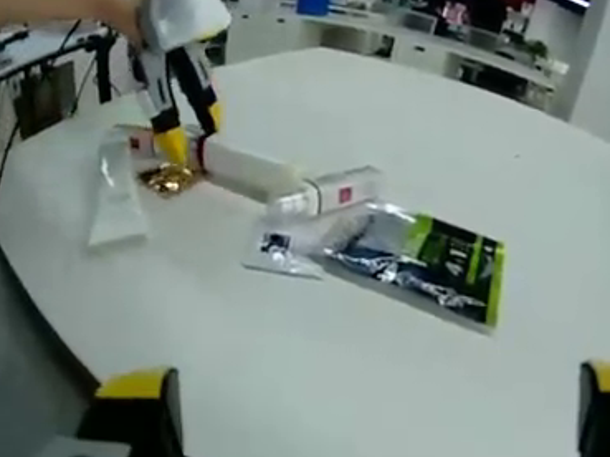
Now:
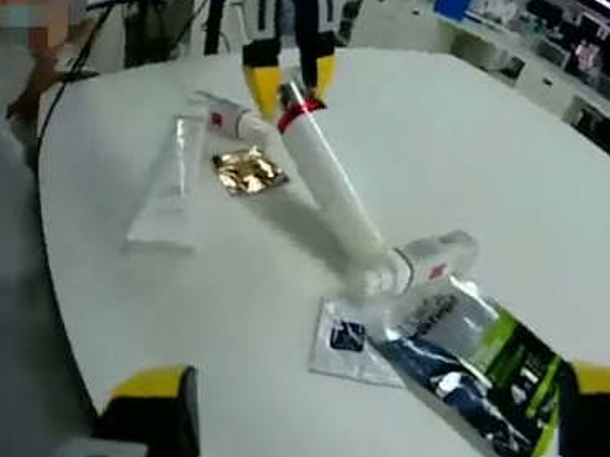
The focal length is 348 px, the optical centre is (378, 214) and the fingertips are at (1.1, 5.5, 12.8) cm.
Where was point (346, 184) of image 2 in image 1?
[252, 154]
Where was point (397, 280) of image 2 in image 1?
[310, 201]
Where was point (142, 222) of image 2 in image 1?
[98, 229]
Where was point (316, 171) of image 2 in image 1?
[225, 156]
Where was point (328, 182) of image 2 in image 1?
[236, 158]
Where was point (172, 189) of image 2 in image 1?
[116, 197]
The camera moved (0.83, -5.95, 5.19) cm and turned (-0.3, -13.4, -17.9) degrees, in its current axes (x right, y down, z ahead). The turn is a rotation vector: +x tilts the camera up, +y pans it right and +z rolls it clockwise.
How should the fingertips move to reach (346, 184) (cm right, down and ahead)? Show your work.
Same point in image 1: (252, 154)
Lens distortion: too large to triangulate
Depth ≈ 25.8 cm
Right of the camera = (x - centre x) × depth / focal length = (346 - 378) × 25.8 / 348 = -2.4 cm
Down from the camera = (y - centre y) × depth / focal length = (184 - 214) × 25.8 / 348 = -2.2 cm
From the fingertips = (right, down, depth) - fingertips = (-2.4, -2.2, 25.8) - (1.1, 5.5, 12.8) = (-3.5, -7.7, 13.0) cm
Between the fingers? no
